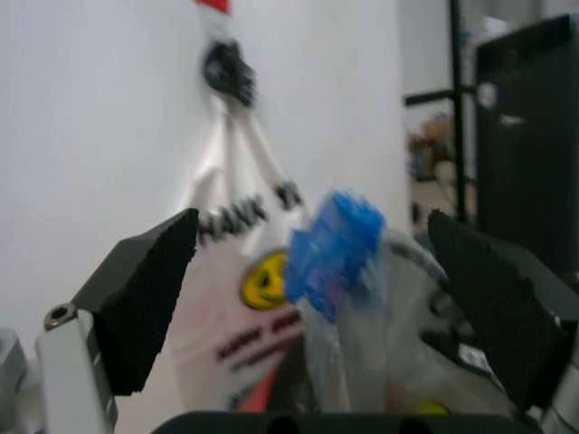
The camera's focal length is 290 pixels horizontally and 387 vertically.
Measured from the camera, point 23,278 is 31 cm away.
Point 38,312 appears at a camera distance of 32 cm.
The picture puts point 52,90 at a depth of 32 cm.
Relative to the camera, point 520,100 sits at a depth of 69 cm.
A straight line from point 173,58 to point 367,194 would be 46 cm long.
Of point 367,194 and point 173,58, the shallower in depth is point 173,58.
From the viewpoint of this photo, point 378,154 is 70 cm away.
